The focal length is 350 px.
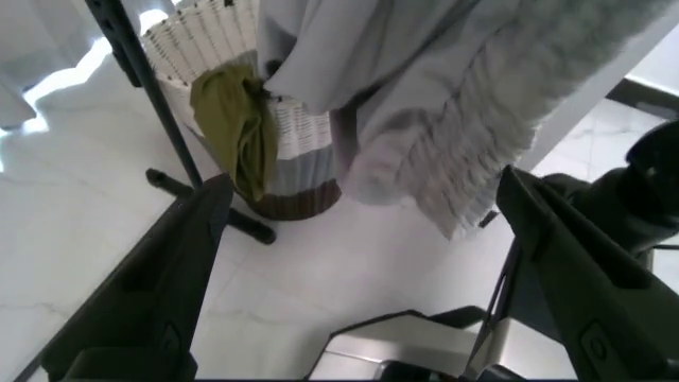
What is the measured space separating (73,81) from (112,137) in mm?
294

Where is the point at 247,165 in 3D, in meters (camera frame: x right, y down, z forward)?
(-0.148, -0.046, 0.566)

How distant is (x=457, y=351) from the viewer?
581mm

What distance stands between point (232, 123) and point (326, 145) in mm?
232

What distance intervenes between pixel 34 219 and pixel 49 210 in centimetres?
3.6

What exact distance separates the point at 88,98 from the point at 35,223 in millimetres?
441

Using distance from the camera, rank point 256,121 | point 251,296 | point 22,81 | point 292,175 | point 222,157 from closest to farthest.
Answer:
1. point 256,121
2. point 222,157
3. point 292,175
4. point 251,296
5. point 22,81

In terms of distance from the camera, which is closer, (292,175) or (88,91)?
(292,175)

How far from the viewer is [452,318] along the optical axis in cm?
62.6

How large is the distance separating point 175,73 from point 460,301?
0.85 metres

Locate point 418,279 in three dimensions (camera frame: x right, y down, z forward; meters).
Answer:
(0.209, 0.225, 0.892)

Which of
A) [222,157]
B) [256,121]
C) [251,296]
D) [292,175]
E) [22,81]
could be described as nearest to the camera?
[256,121]

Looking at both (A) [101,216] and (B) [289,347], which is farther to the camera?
(A) [101,216]

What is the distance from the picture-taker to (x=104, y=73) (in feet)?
3.79

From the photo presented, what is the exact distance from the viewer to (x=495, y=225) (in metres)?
0.99

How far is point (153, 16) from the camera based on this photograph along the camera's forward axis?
4.234 feet

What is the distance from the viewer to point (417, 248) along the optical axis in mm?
934

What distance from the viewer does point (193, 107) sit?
0.53 meters

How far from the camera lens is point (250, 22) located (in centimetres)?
74.8

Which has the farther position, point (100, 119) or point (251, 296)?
point (100, 119)

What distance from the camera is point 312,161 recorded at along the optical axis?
2.345ft

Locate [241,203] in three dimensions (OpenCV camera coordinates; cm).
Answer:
(-26.3, 2.8, 93.8)

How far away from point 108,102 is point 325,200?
0.79m
